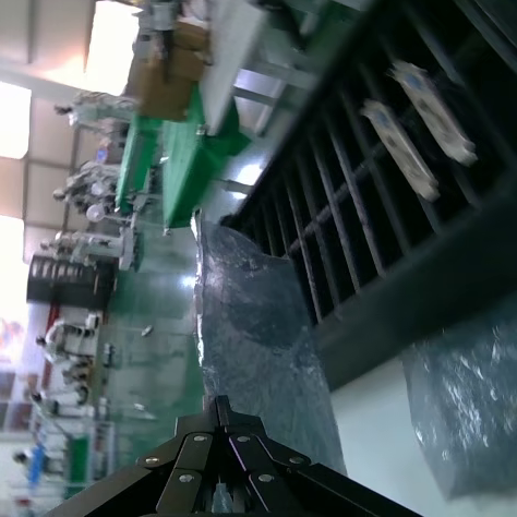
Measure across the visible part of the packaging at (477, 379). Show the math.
True size: about 16.9 cm
Edge pixels: (477, 317), (477, 492)
Apparent size = 492 - 317 = 175 px
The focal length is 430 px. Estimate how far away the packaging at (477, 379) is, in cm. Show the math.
Depth = focal length * true size / apparent size = 430 * 16.9 / 175 = 41.5 cm
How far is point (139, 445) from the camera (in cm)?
508.0
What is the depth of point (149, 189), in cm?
529.7
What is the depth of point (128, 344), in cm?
649.7
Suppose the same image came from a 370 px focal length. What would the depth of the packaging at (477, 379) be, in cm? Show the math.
Depth = focal length * true size / apparent size = 370 * 16.9 / 175 = 35.7 cm
